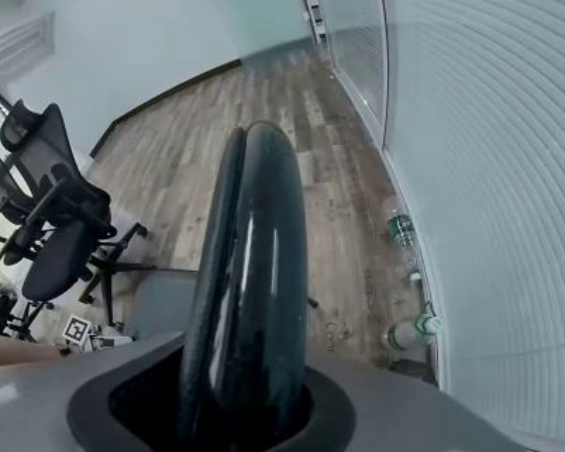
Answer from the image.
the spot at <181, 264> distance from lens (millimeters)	969
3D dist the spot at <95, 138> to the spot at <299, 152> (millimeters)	2750
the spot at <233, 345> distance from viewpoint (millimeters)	59
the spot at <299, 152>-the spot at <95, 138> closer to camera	spot at <299, 152>
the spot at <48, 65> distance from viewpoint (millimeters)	1158
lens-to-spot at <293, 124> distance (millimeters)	1326
